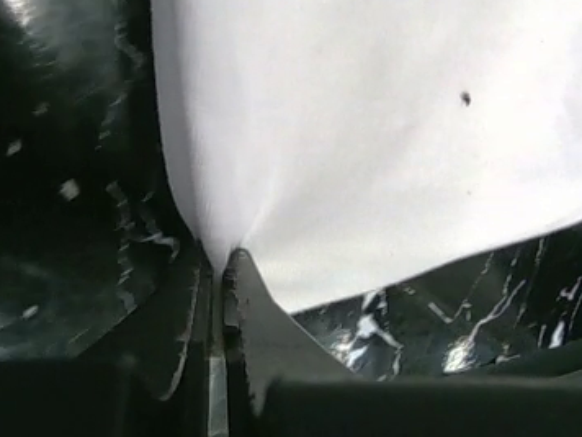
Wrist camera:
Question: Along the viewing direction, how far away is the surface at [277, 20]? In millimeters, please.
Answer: Around 122 mm.

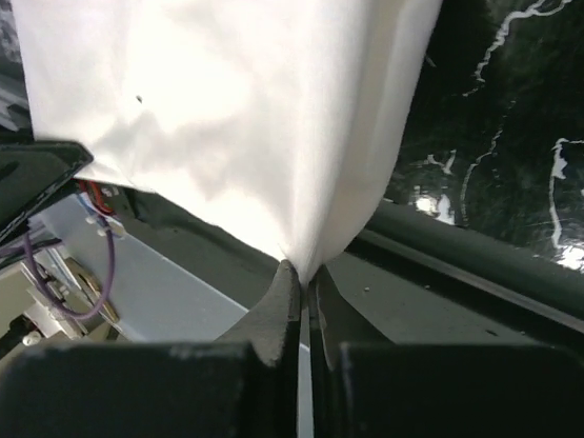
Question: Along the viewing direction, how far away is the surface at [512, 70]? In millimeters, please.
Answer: Around 120 mm.

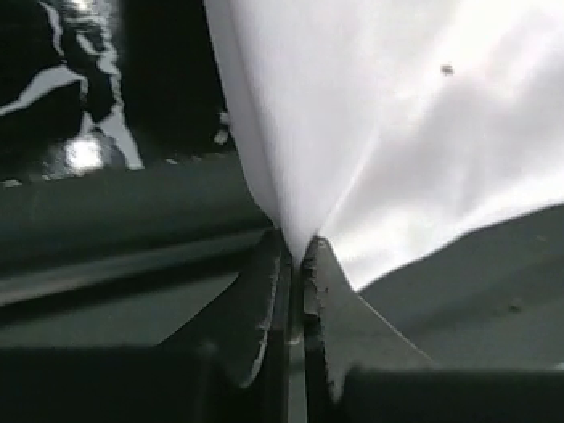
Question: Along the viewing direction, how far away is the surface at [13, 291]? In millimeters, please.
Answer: Around 181 mm.

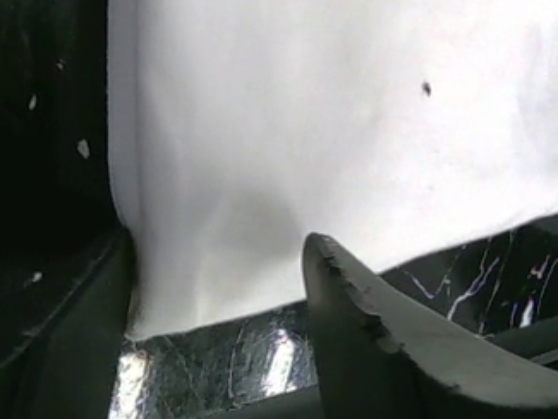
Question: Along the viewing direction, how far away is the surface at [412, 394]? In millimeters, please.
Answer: Around 74 mm.

